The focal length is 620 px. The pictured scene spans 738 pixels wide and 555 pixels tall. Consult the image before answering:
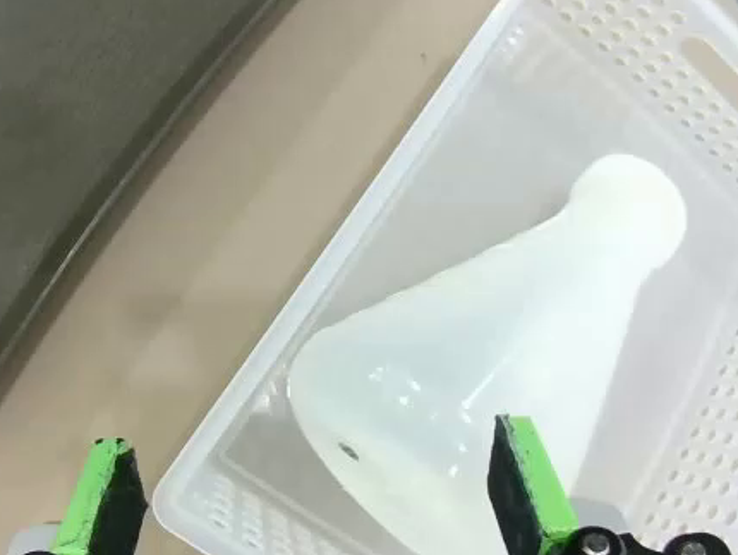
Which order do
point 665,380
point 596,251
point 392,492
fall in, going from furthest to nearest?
point 665,380 > point 596,251 > point 392,492

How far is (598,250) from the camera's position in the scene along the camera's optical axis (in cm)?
22.3

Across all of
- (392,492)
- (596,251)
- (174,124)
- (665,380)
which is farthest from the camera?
(665,380)

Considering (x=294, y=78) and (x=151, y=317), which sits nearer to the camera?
(x=151, y=317)

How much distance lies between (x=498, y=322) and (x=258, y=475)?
4.62 inches

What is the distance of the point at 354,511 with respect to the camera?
249 millimetres

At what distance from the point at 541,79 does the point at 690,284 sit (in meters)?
0.132

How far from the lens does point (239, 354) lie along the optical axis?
24.5 cm

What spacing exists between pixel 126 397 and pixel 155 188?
0.087 meters

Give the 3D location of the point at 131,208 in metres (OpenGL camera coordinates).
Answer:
(-0.097, 0.029, -0.240)

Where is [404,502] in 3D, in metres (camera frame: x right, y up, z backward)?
(0.012, -0.069, -0.184)

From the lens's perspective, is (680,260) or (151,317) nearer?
(151,317)

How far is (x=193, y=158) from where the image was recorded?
0.817 feet

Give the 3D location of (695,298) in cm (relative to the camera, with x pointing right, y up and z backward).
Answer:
(17.6, -1.0, -30.3)

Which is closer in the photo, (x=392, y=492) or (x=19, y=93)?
(x=392, y=492)

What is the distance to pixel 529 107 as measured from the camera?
0.950ft

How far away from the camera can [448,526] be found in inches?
7.24

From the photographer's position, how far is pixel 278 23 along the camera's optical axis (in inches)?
10.44

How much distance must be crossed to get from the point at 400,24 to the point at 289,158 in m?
0.088

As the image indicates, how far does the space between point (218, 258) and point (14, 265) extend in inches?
3.37

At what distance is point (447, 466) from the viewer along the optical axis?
178mm

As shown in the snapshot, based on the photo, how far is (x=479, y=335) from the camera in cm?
19.0

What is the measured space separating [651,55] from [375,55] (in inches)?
5.41
